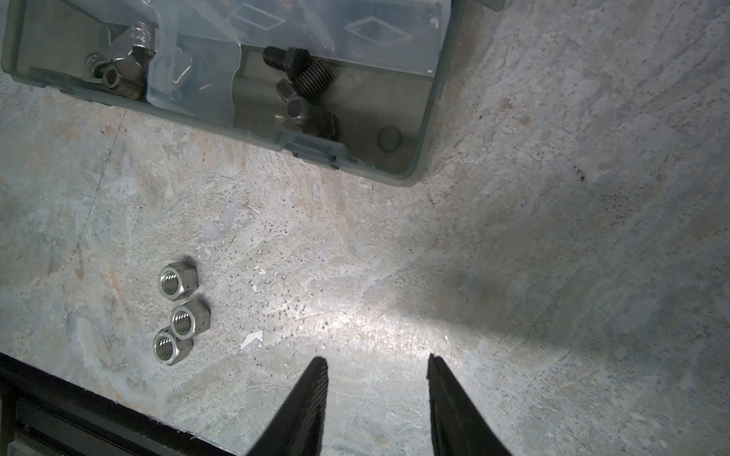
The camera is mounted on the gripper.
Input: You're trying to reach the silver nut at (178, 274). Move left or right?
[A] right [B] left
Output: B
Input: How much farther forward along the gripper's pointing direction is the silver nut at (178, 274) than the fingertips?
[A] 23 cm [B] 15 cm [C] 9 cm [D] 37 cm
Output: C
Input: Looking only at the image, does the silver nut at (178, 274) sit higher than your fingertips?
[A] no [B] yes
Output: B
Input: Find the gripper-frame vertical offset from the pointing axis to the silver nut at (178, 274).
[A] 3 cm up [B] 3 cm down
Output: B
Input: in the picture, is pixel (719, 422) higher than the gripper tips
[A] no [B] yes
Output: A
